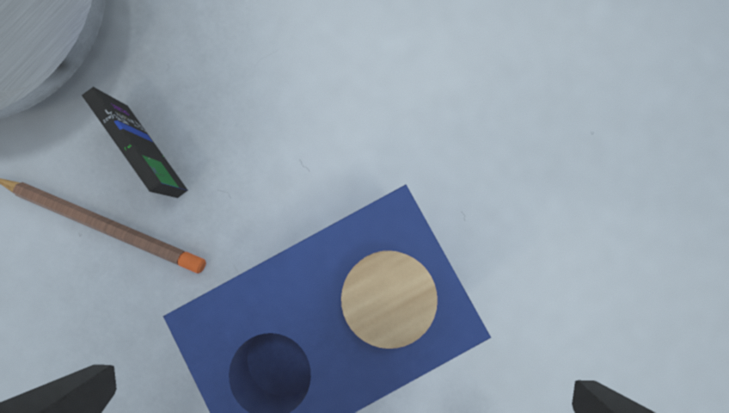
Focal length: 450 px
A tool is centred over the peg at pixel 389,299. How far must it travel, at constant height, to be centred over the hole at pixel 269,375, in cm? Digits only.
4.7
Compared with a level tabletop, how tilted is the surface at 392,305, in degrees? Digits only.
0
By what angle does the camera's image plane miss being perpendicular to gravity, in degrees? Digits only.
5
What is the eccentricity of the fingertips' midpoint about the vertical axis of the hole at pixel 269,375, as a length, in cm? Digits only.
2.9
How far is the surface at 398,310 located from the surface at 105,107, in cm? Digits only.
16.6
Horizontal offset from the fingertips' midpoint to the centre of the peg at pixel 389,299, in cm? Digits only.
2.1
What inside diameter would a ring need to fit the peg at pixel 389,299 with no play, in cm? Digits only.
2.9
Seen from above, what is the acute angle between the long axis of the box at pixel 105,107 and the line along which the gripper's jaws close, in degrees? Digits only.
52
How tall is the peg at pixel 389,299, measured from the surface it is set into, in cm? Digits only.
1.4
